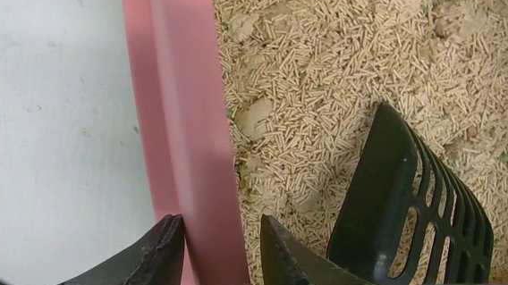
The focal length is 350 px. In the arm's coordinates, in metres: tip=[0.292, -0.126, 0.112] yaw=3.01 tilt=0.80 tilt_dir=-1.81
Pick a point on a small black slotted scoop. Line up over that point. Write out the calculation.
Small black slotted scoop: at (377, 234)
Where the gripper would land: (222, 222)
Error right in the picture ≈ 0.077 m
Error up in the picture ≈ -0.010 m
Picture right, in the arm's axes = (cos(yaw), sin(yaw)) = (cos(3.01), sin(3.01)) = (-0.991, 0.131)
Picture up, in the arm's axes = (-sin(yaw), cos(yaw)) = (-0.131, -0.991)
Move = error right * picture right + error up * picture up = 0.077 * (-0.991, 0.131) + (-0.010) * (-0.131, -0.991) = (-0.075, 0.020) m
Goal = tip + move = (0.292, -0.126) + (-0.075, 0.020) = (0.217, -0.106) m
Distance to move = sqrt((-0.075)^2 + 0.020^2) = 0.078 m
Lined up before moving (within 0.02 m)? 0.078 >= 0.02, so no
